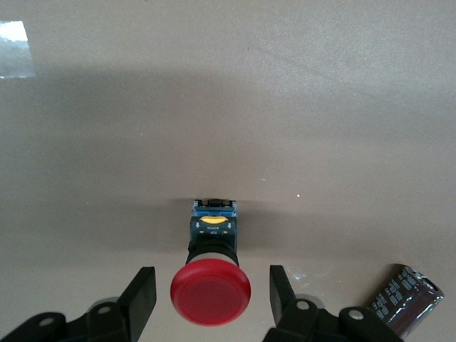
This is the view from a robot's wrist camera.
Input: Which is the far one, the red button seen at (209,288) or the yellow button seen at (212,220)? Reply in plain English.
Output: That's the yellow button.
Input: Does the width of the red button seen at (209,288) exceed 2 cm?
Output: yes
